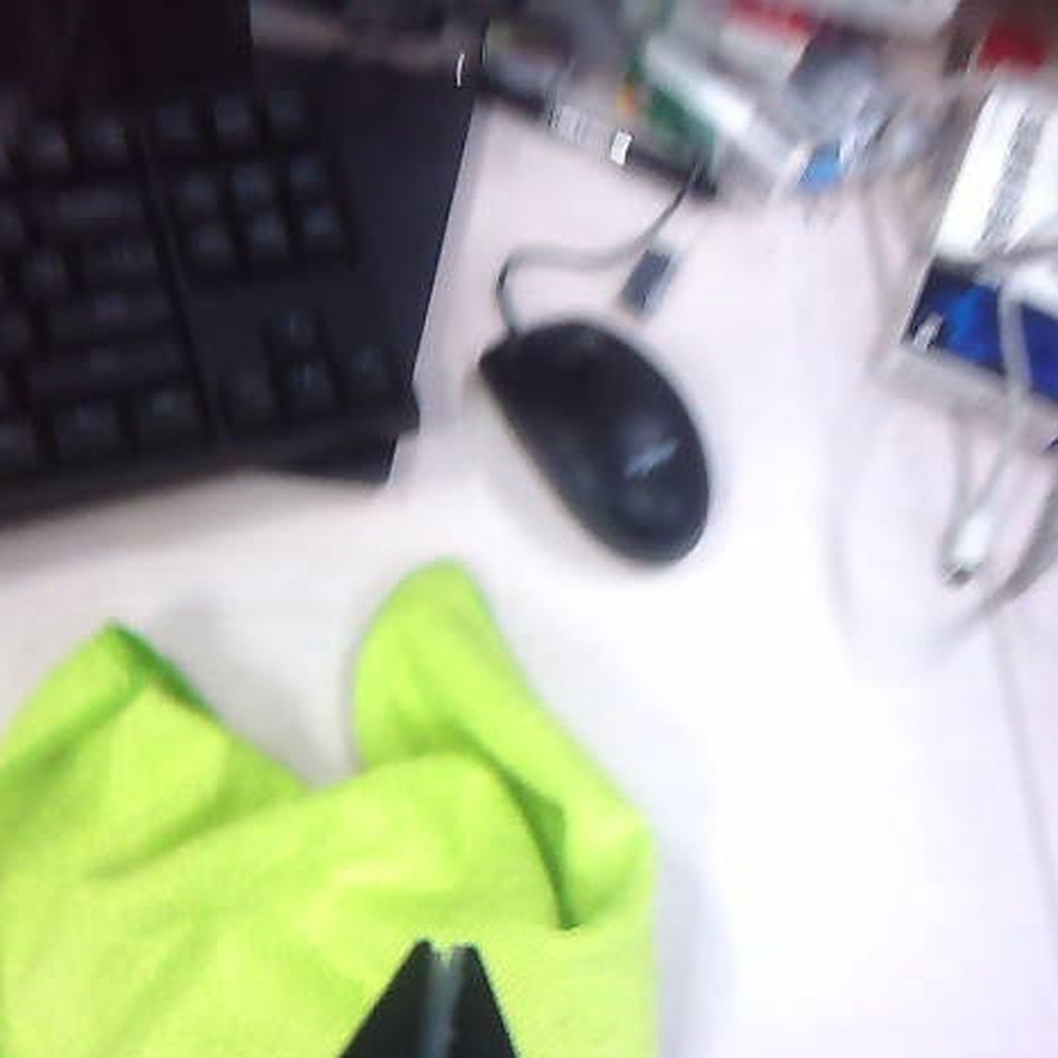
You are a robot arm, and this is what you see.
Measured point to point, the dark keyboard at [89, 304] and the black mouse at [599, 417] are 17 cm apart.
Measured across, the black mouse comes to 6 cm.
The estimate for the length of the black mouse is 10 cm.
